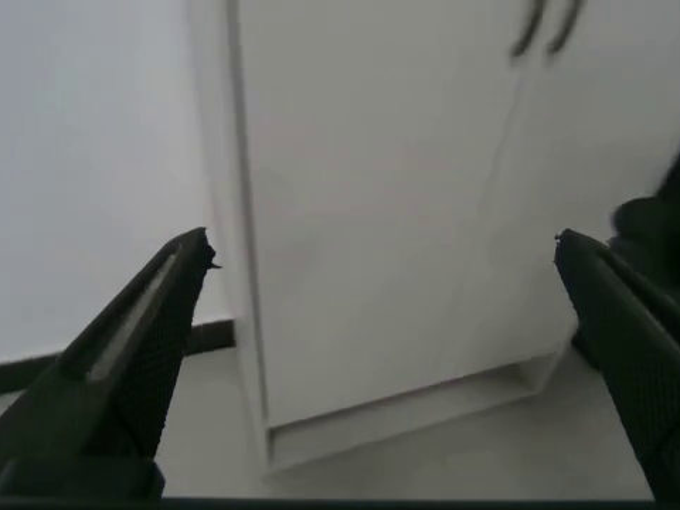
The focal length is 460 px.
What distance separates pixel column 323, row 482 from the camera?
It's about 609 mm away.
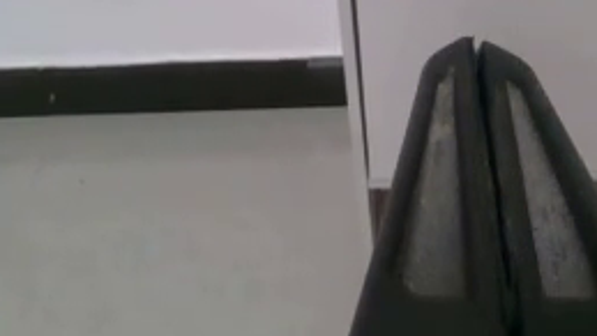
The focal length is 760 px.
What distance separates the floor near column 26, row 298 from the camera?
It's about 679 mm away.
